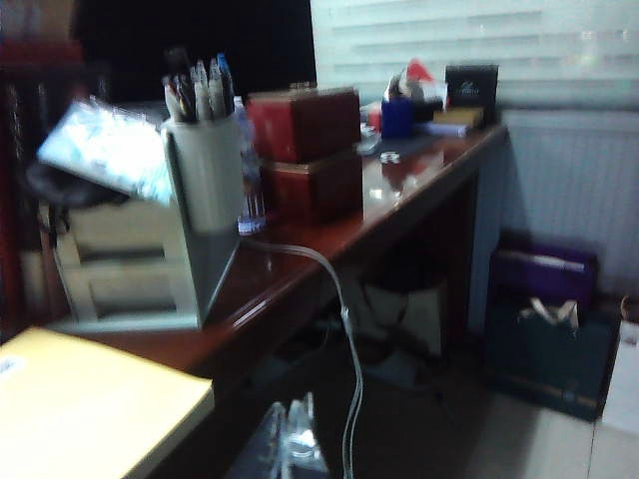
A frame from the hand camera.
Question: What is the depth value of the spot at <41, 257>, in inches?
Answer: The depth is 16.3 in.

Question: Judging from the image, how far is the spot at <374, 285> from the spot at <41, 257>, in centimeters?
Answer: It comes to 103.3 cm.

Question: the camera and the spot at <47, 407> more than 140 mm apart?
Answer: Yes.

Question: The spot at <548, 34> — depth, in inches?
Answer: The camera is 48.1 in from the spot at <548, 34>.

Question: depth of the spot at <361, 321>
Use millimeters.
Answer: It's roughly 1420 mm from the lens.

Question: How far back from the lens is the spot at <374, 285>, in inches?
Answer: Depth: 53.4 in.

